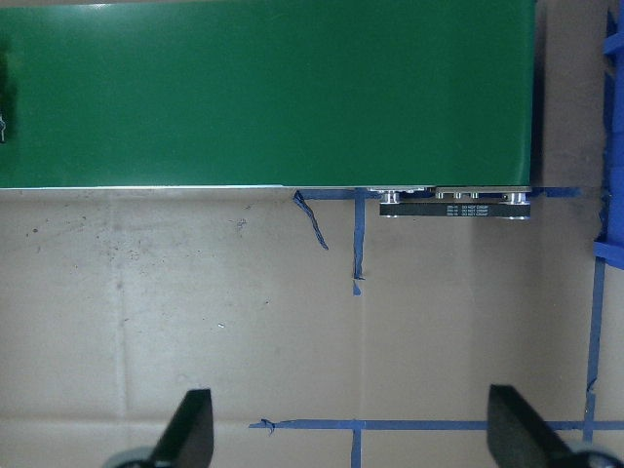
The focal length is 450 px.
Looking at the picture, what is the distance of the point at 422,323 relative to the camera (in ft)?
1.511

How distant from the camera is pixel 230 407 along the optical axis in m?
0.476

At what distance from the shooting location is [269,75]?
37.3 centimetres

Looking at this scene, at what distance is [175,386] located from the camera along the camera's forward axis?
47.6 centimetres

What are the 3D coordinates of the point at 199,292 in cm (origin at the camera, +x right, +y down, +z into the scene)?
(-11.7, 6.0, 46.4)

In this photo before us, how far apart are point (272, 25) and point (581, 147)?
312mm

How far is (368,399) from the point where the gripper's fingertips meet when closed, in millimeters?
333

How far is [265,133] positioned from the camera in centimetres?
37.7

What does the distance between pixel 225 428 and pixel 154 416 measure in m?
0.077

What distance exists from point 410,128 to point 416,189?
51mm

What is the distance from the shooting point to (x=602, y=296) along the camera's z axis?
1.483ft

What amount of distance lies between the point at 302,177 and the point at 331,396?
23.6 cm

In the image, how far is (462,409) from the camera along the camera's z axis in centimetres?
46.8

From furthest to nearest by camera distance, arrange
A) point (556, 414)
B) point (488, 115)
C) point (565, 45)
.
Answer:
point (556, 414), point (565, 45), point (488, 115)

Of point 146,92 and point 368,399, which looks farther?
point 368,399

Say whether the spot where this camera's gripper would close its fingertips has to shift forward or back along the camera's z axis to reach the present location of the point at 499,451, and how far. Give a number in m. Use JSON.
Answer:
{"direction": "back", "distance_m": 0.024}

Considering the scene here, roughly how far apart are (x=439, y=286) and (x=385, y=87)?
0.204m

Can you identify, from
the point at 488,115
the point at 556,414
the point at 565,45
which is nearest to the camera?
the point at 488,115

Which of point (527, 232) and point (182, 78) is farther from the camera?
point (527, 232)

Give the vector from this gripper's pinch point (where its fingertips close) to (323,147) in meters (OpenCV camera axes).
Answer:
(-0.004, -0.129, 0.217)

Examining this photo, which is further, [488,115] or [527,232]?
[527,232]

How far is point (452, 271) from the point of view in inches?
17.87

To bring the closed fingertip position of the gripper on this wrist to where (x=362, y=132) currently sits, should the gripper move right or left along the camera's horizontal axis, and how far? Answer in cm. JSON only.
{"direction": "right", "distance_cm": 2.8}

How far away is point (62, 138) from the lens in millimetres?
383

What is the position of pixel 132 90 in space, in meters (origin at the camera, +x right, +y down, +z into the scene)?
(-0.151, -0.120, 0.377)

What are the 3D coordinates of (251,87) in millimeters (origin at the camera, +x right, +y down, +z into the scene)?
(-52, -121, 374)

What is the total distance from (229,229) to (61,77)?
19.5cm
